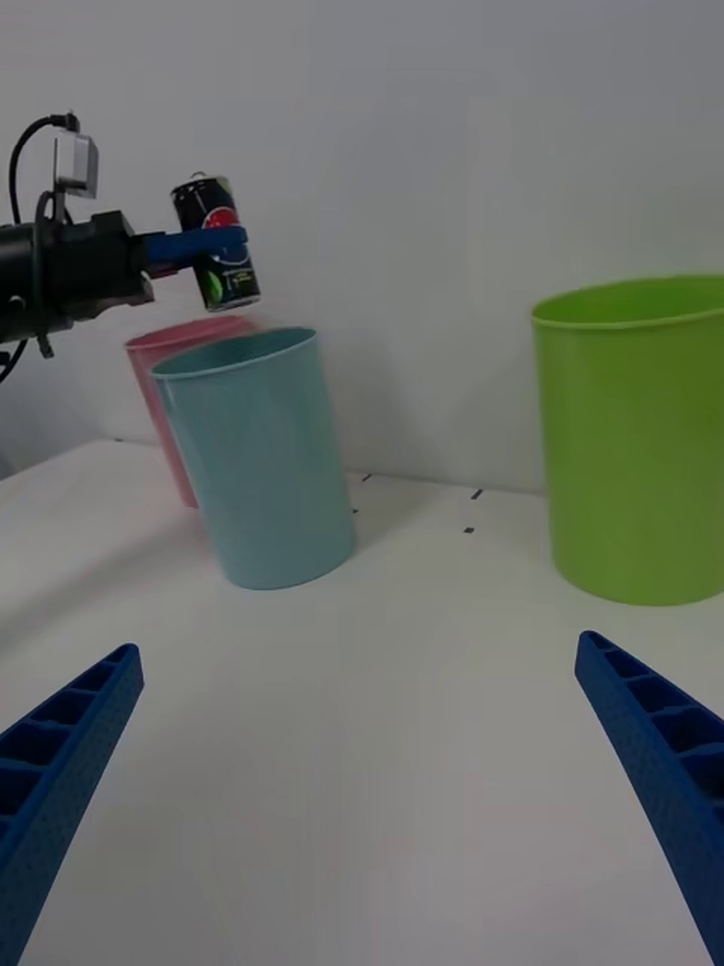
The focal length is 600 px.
Q1. How far does the can lie from the point of view of this shot? (in inches)
A1. 17.7

Q2. the light blue bin, width
(in inches)
A2. 5.5

Q3. Need to know how long the light blue bin is before moving on. (in inches)
A3. 10.2

